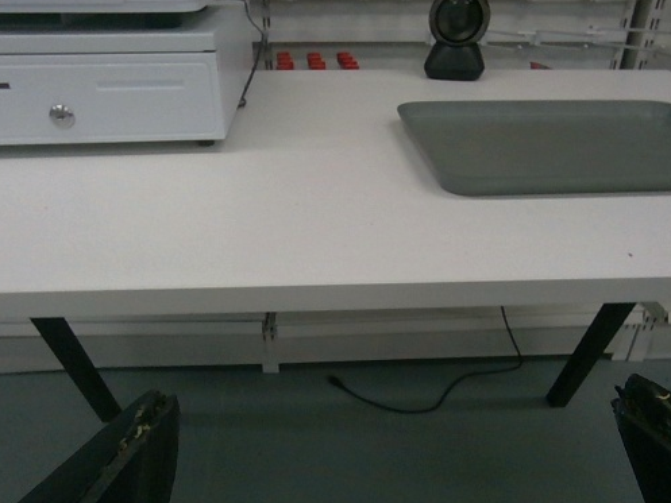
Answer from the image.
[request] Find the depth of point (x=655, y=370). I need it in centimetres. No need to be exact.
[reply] About 139 cm.
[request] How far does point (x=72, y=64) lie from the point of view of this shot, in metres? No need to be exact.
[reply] Its depth is about 0.51 m.
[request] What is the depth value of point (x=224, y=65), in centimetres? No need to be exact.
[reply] I'd say 57 cm.
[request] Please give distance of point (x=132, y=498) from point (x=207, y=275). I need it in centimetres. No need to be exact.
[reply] It comes to 27 cm.
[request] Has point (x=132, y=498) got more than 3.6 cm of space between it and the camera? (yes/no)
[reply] yes
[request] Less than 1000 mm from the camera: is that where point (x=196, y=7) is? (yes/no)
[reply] yes
